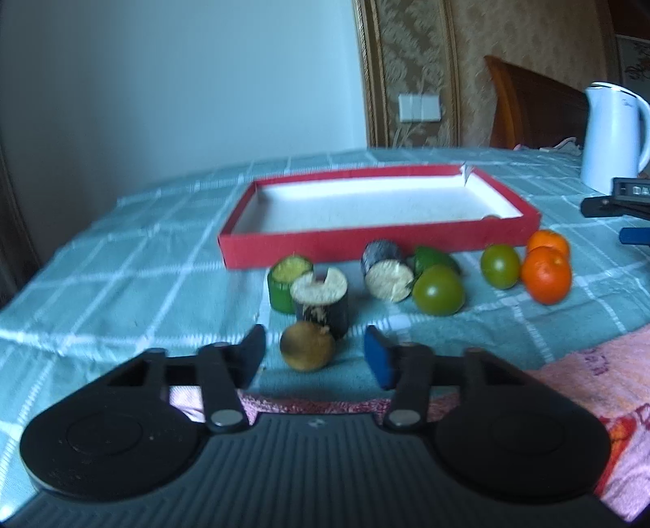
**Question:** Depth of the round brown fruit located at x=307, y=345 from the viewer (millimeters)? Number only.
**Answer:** 154

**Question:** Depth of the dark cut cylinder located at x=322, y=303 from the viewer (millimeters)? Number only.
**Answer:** 167

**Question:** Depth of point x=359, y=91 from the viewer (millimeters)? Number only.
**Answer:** 820

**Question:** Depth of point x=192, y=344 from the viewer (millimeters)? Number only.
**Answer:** 185

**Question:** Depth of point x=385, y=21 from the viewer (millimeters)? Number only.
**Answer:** 718

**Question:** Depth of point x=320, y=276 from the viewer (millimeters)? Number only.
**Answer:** 230

